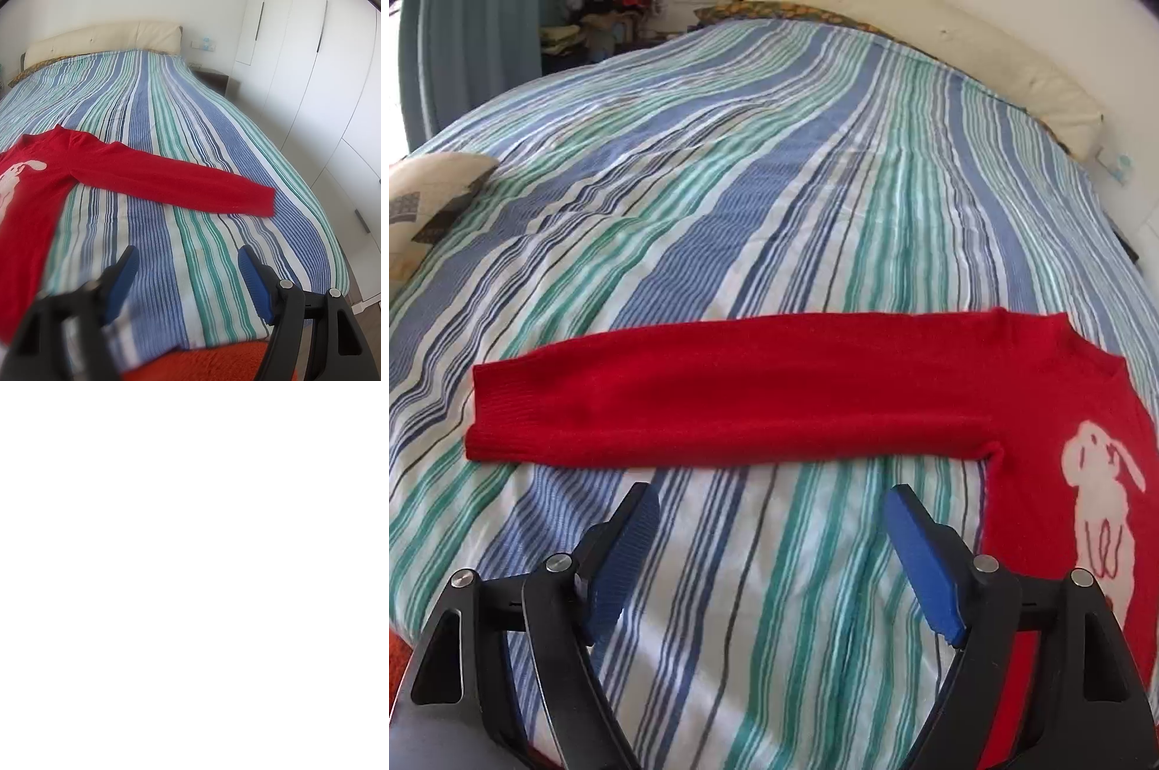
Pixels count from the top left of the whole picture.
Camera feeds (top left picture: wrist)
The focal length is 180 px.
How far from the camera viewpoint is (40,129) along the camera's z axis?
402 millimetres

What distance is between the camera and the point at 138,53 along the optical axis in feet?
3.91

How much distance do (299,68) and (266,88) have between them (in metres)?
0.43

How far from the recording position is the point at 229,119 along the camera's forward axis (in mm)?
456

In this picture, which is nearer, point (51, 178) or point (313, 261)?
point (313, 261)

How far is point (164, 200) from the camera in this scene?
0.27m

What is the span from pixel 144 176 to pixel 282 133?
4.087ft

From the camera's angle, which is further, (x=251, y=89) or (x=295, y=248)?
(x=251, y=89)

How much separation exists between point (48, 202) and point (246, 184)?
334 mm

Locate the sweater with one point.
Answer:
(18, 199)

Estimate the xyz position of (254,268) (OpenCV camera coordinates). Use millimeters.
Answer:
(34, 41, 85)

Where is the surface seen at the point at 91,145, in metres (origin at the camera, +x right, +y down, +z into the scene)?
(-0.216, -0.101, 0.350)

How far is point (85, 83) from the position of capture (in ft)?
3.00

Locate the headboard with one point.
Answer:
(103, 41)

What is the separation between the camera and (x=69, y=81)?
37.99 inches

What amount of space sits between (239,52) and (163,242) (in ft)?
6.93

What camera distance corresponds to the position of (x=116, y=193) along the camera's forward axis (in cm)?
26.4

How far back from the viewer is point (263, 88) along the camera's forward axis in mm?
1304

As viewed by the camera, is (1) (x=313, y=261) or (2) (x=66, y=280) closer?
(2) (x=66, y=280)
